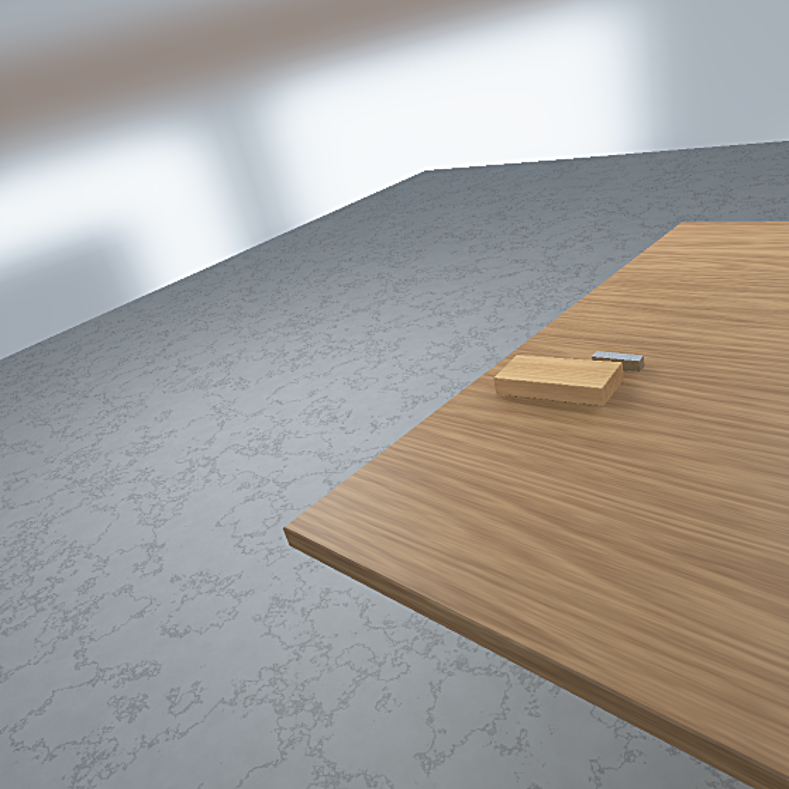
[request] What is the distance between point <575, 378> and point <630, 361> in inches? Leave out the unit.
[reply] 3.5
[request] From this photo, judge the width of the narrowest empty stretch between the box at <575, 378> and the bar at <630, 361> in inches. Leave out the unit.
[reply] 1.0
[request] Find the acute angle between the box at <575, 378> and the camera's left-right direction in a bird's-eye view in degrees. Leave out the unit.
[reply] 36
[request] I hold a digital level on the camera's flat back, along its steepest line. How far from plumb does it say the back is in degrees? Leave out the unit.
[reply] 26
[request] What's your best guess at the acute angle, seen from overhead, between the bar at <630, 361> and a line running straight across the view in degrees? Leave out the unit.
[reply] 39
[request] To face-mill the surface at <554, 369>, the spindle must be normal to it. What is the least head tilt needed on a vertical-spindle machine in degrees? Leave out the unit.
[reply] 0
